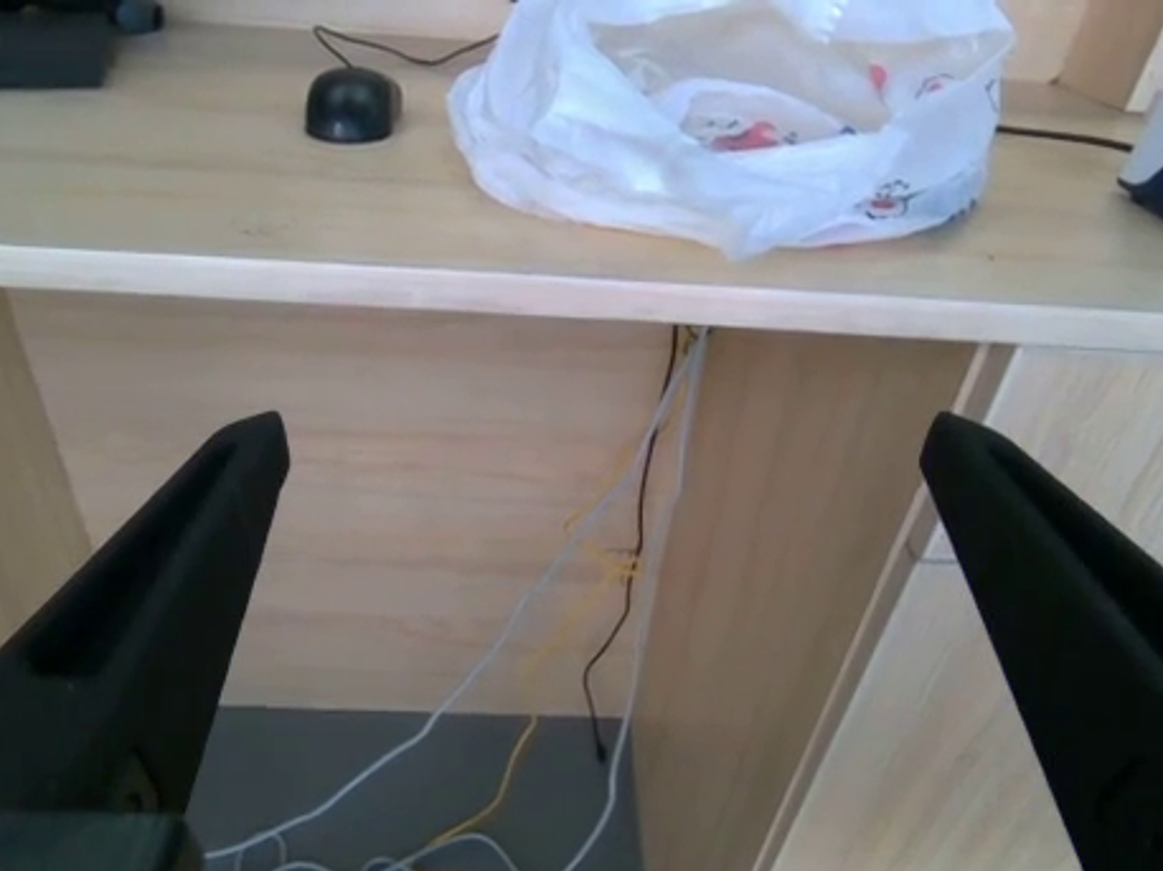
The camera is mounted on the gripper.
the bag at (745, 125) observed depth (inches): 18
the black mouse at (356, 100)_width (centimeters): 5
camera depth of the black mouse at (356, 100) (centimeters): 47
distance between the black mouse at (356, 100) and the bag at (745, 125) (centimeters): 22
